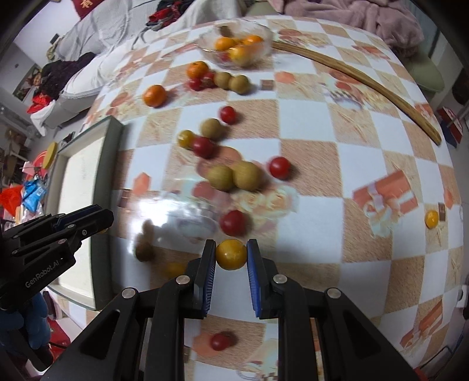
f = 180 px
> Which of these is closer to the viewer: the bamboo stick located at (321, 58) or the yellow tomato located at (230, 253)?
yellow tomato
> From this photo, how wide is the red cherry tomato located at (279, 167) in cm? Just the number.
2
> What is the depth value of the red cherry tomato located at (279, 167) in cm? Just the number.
16
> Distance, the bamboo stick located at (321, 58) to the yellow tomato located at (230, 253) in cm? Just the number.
31
